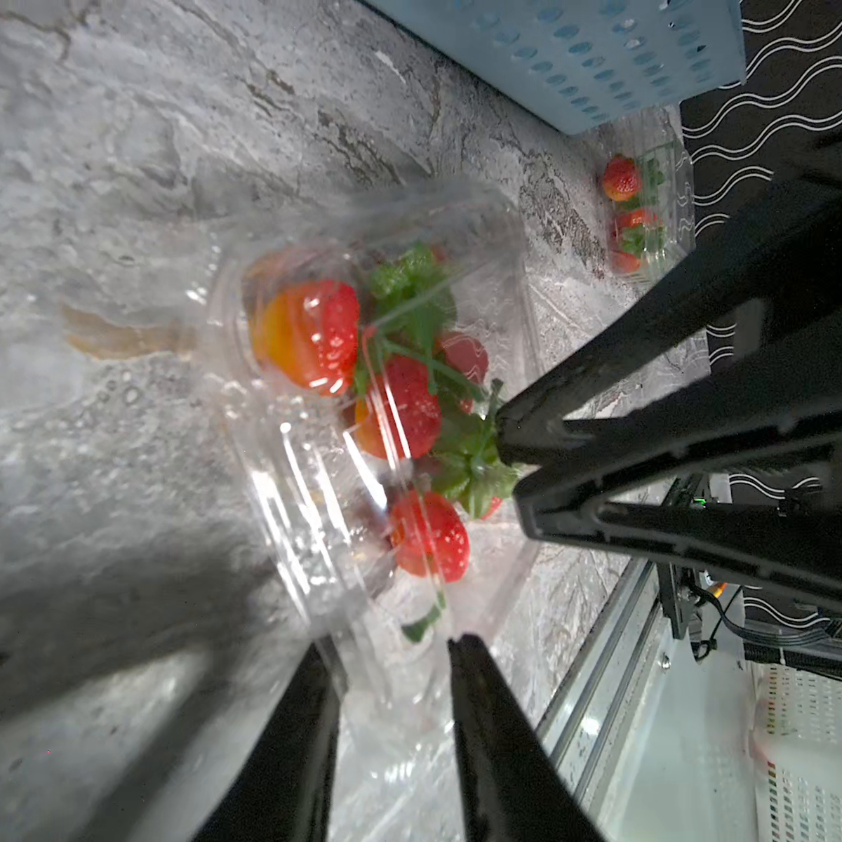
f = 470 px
Straight-line distance, gripper fingertips to the container located at (x=290, y=473)? (Unit: centimeters)
Around 4.8 cm
